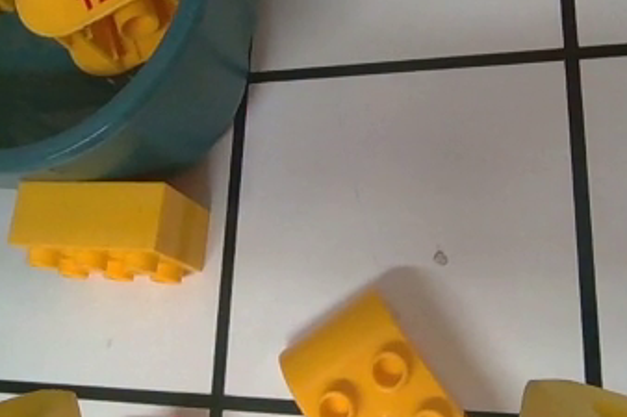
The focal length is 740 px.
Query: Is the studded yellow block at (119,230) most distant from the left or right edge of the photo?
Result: Right.
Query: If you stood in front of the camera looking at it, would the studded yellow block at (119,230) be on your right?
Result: Yes.
